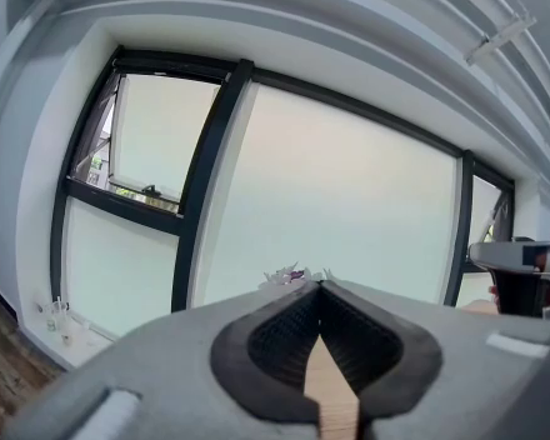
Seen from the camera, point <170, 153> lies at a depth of 98.8 cm.
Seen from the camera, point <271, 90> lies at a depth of 91.9 cm.
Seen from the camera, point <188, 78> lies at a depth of 85.3 cm.
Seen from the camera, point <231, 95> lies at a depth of 81.8 cm.
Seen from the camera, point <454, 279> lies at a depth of 93.4 cm.
